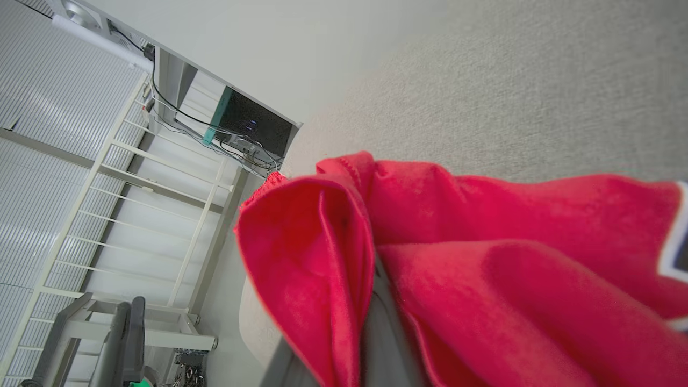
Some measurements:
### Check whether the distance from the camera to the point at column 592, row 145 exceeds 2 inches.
Yes

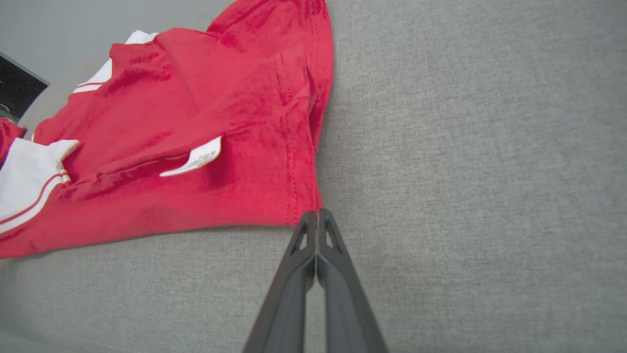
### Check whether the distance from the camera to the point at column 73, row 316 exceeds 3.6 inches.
Yes

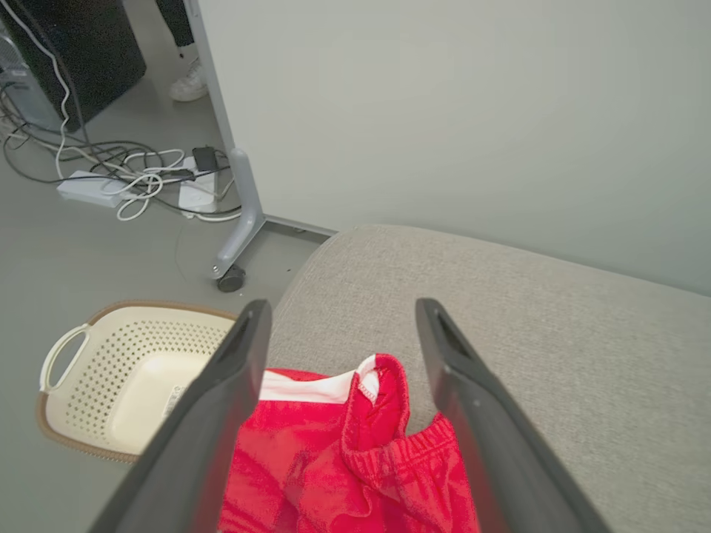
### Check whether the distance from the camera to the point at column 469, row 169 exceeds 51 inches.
No

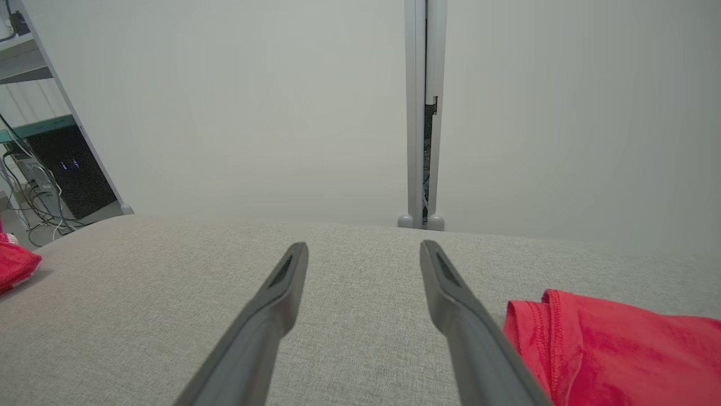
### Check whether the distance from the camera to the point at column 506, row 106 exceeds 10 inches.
Yes

